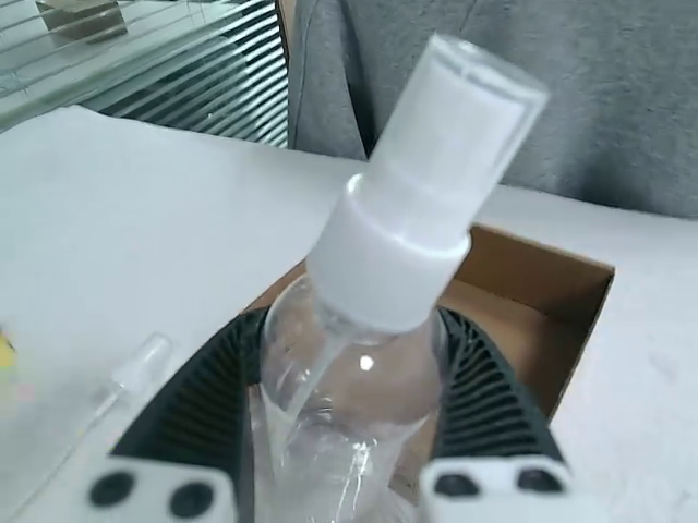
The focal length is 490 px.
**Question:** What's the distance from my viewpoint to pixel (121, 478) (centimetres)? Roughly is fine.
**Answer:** Roughly 8 centimetres.

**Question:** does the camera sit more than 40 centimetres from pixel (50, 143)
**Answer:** Yes.

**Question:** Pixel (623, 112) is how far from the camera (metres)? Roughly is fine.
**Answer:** Roughly 0.39 metres.

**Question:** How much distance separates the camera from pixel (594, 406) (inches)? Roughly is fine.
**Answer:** Roughly 10 inches.

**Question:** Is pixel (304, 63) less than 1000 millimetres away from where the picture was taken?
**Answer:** Yes.

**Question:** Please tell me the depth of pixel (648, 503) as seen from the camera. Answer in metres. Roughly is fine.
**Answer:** Roughly 0.23 metres.

